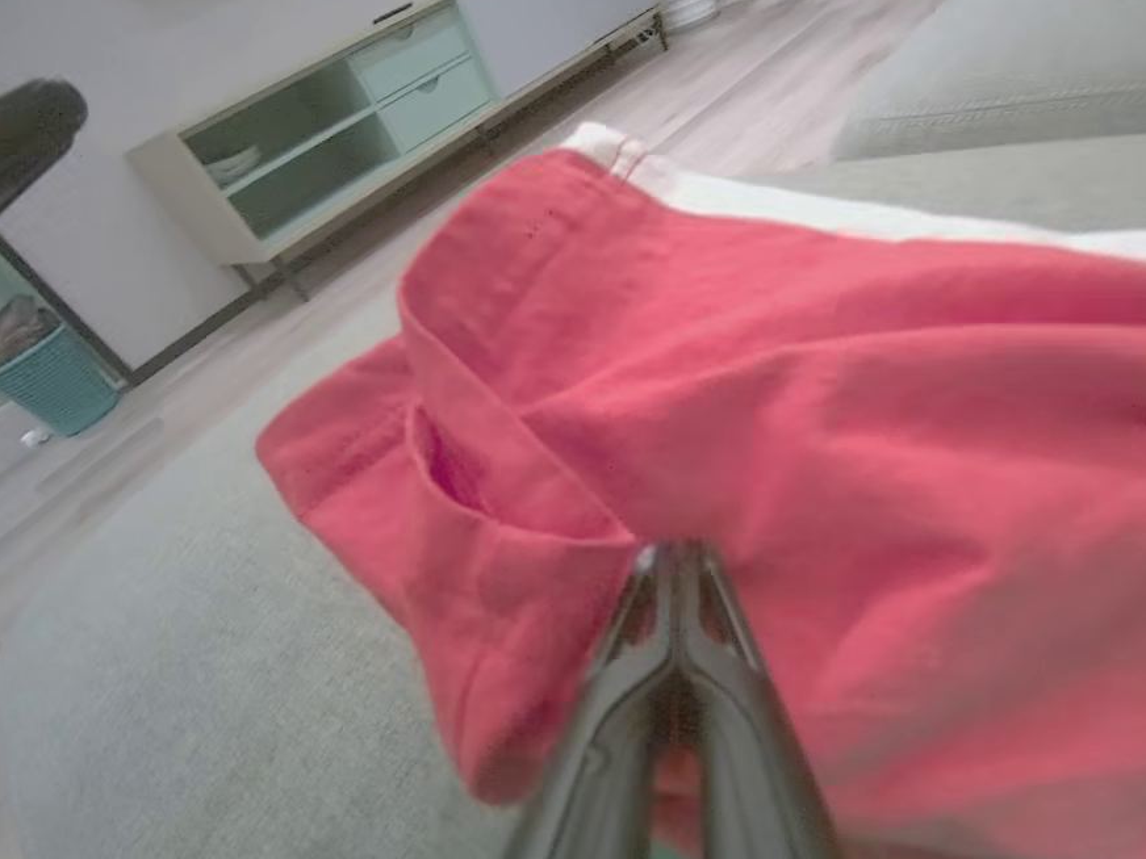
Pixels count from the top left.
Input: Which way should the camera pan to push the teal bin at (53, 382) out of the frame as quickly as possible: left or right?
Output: right
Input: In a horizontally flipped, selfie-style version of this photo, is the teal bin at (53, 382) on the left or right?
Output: right
